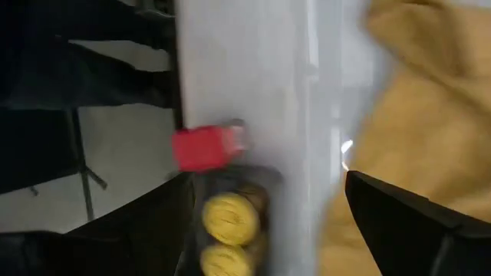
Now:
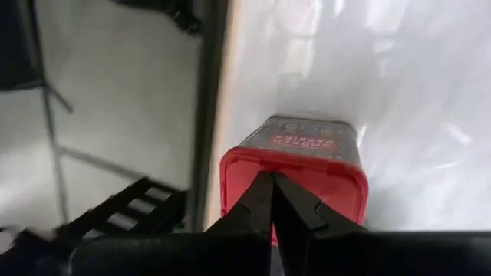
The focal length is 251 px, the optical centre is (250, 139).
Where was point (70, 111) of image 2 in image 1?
[104, 187]
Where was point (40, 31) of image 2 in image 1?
[81, 127]
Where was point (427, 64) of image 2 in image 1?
[260, 79]
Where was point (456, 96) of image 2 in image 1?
[276, 90]
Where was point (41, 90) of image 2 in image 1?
[80, 174]
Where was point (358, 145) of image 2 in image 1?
[247, 123]
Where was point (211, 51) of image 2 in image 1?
[175, 97]
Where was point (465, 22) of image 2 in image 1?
[266, 60]
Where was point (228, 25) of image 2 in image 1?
[180, 84]
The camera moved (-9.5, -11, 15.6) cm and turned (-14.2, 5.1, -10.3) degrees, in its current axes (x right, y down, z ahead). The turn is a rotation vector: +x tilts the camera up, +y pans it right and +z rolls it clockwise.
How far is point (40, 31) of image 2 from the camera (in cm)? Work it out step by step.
In image 1: (81, 127)
Lens distortion: small
Without the rotation = (81, 127) rotated by (14.2, -5.1, 10.3) degrees = (46, 22)
Disparity in y = 22 - 31 = -9 px, too small to triangulate
Depth by eye ≈ 129.0 cm
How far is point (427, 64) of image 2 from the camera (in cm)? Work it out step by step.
In image 1: (260, 79)
Lens distortion: small
Without the rotation = (260, 79) rotated by (14.2, -5.1, 10.3) degrees = (255, 9)
Disparity in x = 255 - 427 = -172 px
Pixels from centre = 255 - 250 = 5 px
Depth = (focal length · move right - pixels from centre · move ahead) / disparity = (251 · (-9.5) - 5 · 15.6) / (-172) = (-2384.5 - 78) / (-172) = -2462.5 / (-172) = 14.3 cm
